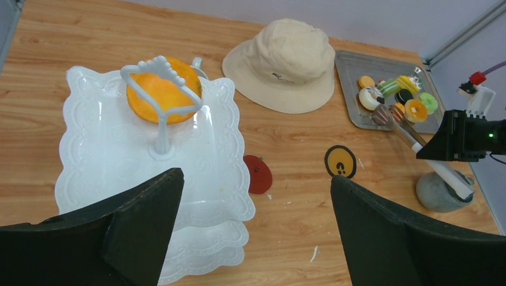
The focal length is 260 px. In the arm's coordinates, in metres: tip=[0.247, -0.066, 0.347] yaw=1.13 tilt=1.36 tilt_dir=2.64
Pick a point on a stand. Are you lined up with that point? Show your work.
Stand: pixel (107, 143)
Where the gripper would land if it went straight down: (229, 210)
Error right in the image: about -0.105 m
Error up in the image: about 0.043 m
Image right, in the arm's axes = (cos(yaw), sin(yaw)) = (cos(1.13), sin(1.13)) = (0.427, 0.904)
Image up, in the arm's axes = (-sin(yaw), cos(yaw)) = (-0.904, 0.427)
Move = error right * image right + error up * image up = -0.105 * (0.427, 0.904) + 0.043 * (-0.904, 0.427) = (-0.084, -0.077) m
New position = tip + move = (0.247, -0.066) + (-0.084, -0.077) = (0.163, -0.143) m
Distance to move = sqrt((-0.084)^2 + (-0.077)^2) = 0.114 m
Lined up (within 0.02 m)? 0.114 >= 0.02, so no
